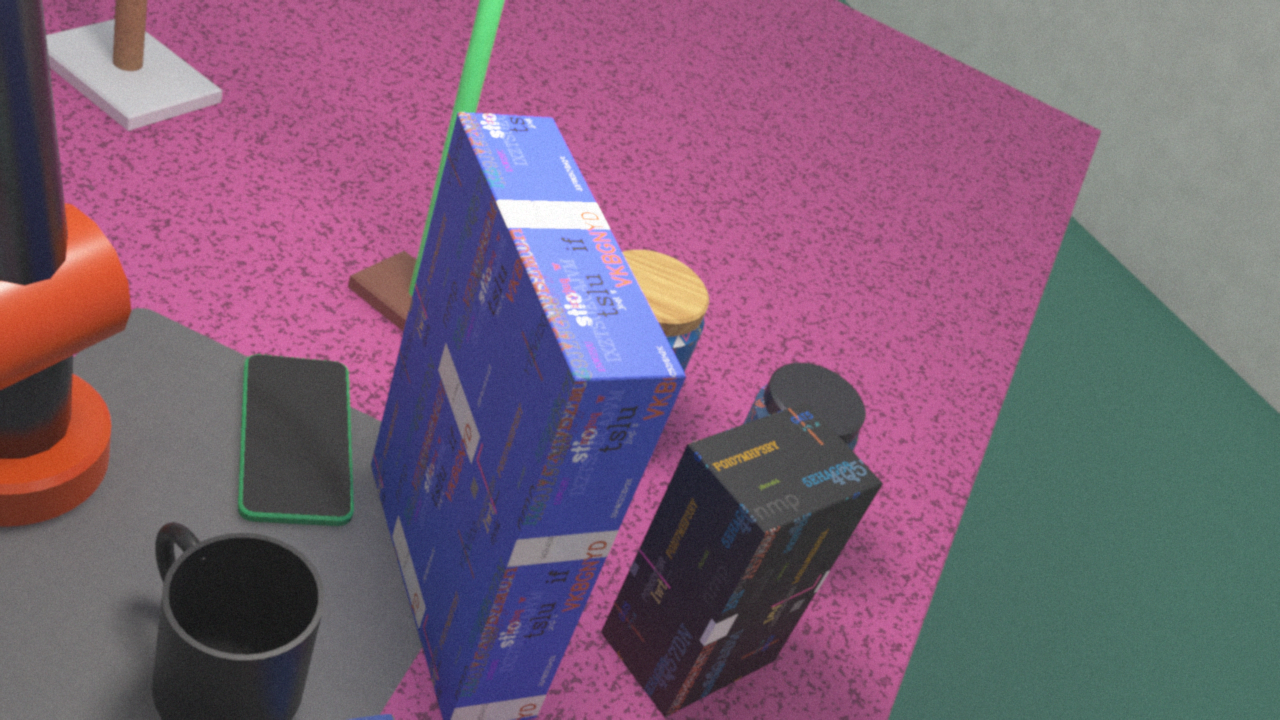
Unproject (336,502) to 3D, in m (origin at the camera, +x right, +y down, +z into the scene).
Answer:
(-0.186, 0.087, 0.817)

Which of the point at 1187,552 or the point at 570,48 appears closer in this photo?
the point at 570,48

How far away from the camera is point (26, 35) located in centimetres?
60.6

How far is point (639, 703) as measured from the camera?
2.576ft

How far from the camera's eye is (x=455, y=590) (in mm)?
711

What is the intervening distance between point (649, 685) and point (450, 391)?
0.22m

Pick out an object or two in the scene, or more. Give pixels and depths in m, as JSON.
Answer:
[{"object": "phone", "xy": [295, 442], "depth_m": 0.843}]

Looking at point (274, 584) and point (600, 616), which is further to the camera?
point (600, 616)

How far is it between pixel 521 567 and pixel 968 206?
0.85 metres

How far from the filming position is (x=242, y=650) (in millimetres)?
728

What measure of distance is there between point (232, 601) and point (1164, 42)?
2.61 m

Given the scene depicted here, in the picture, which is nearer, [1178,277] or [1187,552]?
[1187,552]

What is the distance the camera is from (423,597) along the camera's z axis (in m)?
0.76

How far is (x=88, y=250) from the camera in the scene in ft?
2.28

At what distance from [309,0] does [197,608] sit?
732 millimetres

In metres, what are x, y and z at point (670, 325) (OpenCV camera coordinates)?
(0.019, -0.022, 0.847)

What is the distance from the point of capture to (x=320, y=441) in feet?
2.79

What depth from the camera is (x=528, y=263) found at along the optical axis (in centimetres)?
61.1
